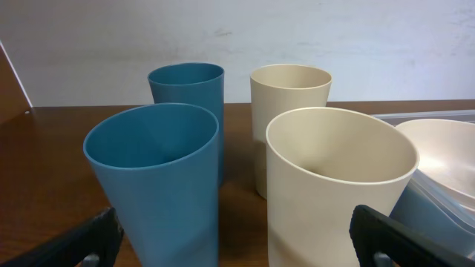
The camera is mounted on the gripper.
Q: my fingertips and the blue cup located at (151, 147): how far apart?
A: 13.8 centimetres
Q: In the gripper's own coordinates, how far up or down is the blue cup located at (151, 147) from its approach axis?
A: down 3.1 centimetres
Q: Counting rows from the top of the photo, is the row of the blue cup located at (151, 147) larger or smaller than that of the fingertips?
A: smaller
